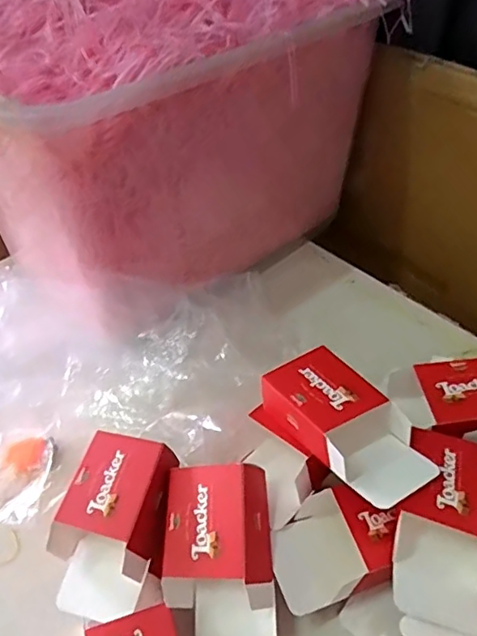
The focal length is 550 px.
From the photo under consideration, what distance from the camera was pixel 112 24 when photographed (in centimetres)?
61.2

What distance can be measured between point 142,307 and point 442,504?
41.1 cm

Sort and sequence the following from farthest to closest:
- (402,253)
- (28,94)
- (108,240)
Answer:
(402,253), (108,240), (28,94)

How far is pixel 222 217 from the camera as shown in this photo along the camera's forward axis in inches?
28.19

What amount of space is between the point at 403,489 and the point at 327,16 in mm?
541

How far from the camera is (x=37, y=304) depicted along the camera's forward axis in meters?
0.702

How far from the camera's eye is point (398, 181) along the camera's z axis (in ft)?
2.927

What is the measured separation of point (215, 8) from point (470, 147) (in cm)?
41.4

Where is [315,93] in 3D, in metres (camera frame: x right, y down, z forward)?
(0.098, -0.288, 0.729)

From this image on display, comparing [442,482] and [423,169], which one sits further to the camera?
[423,169]

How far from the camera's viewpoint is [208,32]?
59.4cm

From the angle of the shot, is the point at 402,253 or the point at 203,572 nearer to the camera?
the point at 203,572

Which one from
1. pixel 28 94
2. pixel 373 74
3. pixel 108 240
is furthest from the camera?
pixel 373 74

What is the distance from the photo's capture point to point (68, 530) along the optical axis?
1.626ft

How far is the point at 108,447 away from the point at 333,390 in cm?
22.8

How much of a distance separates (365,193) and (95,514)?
66.9 centimetres

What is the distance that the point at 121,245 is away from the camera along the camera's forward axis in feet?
2.118

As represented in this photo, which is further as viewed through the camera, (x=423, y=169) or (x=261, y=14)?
(x=423, y=169)

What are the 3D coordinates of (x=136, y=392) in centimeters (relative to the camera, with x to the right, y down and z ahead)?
(-12.9, 9.4, 68.1)

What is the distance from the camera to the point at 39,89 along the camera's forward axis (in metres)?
0.553

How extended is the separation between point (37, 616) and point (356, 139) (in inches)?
30.58

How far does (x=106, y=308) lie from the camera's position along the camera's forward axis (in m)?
0.693

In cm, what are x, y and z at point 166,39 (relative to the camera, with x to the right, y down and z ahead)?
(-7.4, -28.2, 56.9)
